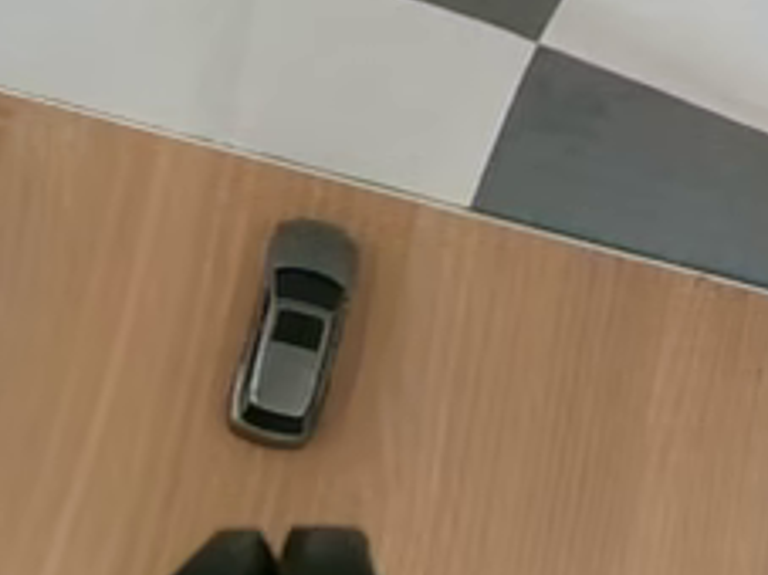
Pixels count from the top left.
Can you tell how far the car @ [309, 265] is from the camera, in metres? Close to 0.383 metres.
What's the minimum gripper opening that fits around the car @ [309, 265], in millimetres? Around 24 millimetres across.
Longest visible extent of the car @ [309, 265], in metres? Approximately 0.066 metres.
